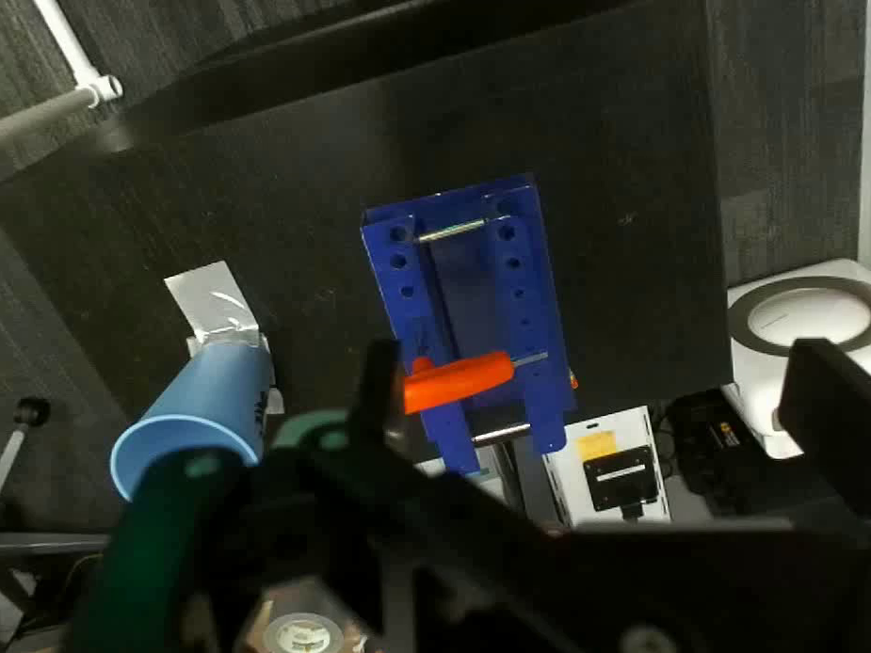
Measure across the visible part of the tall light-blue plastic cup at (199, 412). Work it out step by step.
Physical size ~ 9.6 cm
Opposite edges: (121, 435), (266, 394)
Apparent size = sqrt((266 - 121)**2 + (435 - 394)**2) = 151 px
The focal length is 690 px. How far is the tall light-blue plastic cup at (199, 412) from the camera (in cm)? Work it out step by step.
Distance from the camera = focal length * physical size / apparent size = 690 * 9.6 / 151 = 43.9 cm
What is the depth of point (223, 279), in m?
0.513
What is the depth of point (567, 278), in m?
0.530
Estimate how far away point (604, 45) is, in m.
0.449
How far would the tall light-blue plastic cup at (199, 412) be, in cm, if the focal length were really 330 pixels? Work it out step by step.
Distance from the camera = focal length * physical size / apparent size = 330 * 9.6 / 151 = 21.0 cm
